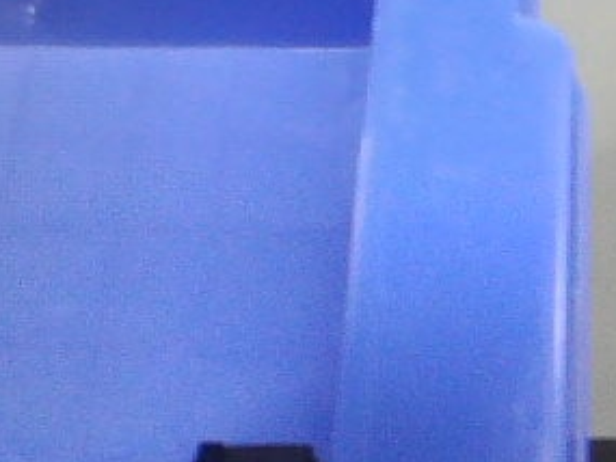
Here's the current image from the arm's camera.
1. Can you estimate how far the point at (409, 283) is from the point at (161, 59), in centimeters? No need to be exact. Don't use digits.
twenty centimetres
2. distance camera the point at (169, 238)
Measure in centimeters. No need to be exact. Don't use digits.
twenty-nine centimetres
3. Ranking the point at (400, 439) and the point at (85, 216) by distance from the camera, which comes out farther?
the point at (85, 216)
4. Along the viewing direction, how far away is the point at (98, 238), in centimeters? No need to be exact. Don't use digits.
twenty-nine centimetres
